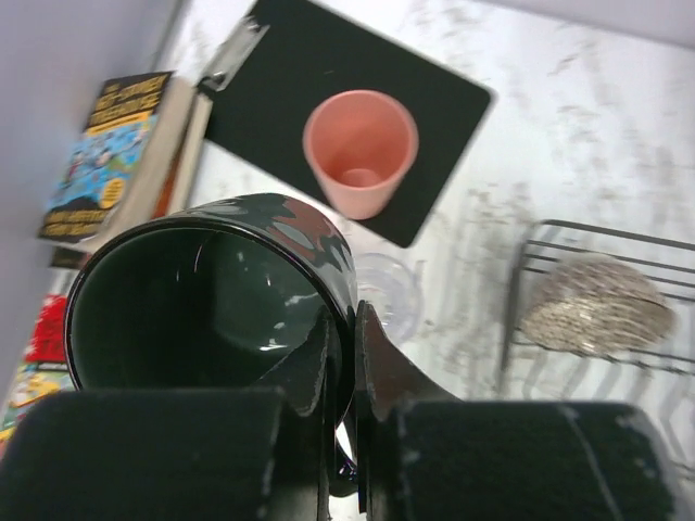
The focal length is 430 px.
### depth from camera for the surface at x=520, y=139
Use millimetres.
about 480mm

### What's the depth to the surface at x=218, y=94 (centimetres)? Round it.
about 49cm

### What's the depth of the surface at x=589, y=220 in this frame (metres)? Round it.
about 0.46m

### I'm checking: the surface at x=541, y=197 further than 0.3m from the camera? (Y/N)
Y

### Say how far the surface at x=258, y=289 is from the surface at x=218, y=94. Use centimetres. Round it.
about 38cm

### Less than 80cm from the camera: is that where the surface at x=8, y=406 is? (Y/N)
Y

